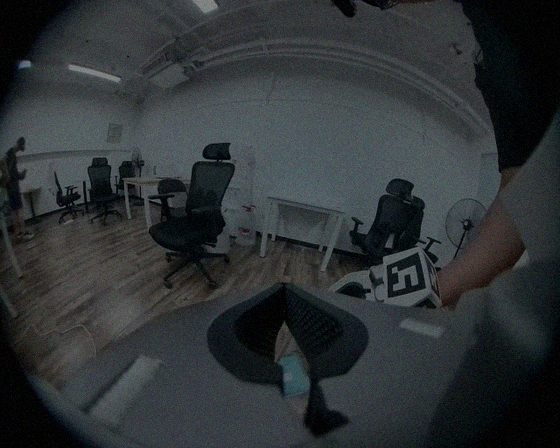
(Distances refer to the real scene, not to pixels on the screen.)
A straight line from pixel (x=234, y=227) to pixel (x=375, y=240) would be 1.76 m long.
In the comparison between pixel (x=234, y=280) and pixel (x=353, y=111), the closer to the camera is pixel (x=234, y=280).
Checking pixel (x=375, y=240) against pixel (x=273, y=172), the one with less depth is pixel (x=375, y=240).
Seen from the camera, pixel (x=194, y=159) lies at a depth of 1.99 m.
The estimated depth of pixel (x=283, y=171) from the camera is 1.74 m.
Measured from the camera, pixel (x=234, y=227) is 1.84 m away.
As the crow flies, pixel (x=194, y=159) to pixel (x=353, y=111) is 2.59 m.
